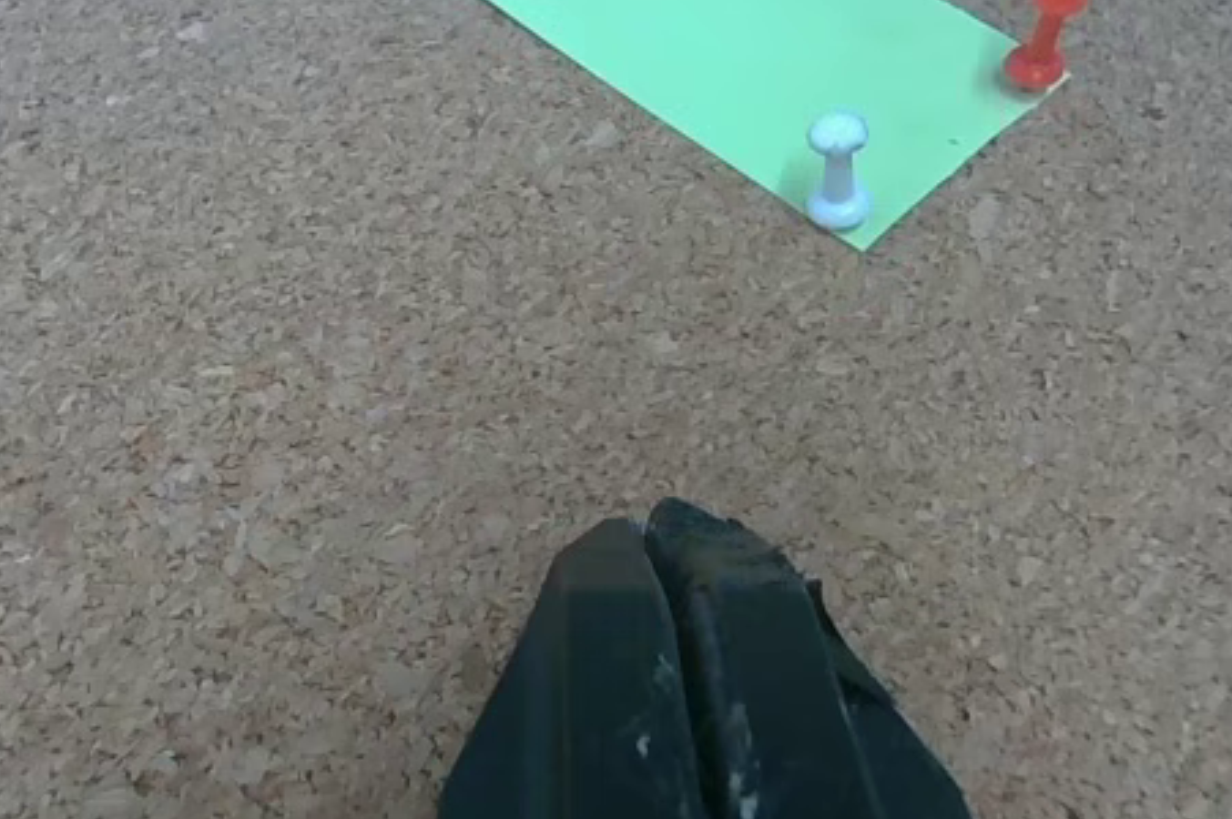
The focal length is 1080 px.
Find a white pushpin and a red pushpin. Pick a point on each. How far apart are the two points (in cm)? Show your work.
White pushpin: at (840, 206), depth ≈ 13.3 cm
Red pushpin: at (1033, 64), depth ≈ 14.5 cm
Difference in the image plane ≈ 3.7 cm
Depth difference = 14.5 − 13.3 = 1.2 cm
Total distance = √(difference in the image plane² + depth difference²) = √(3.7² + 1.2²) = 3.9 cm
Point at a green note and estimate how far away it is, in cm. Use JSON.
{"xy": [700, 1], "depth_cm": 15.9}
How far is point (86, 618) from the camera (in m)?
0.104
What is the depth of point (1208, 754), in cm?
9.8
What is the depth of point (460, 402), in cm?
11.8
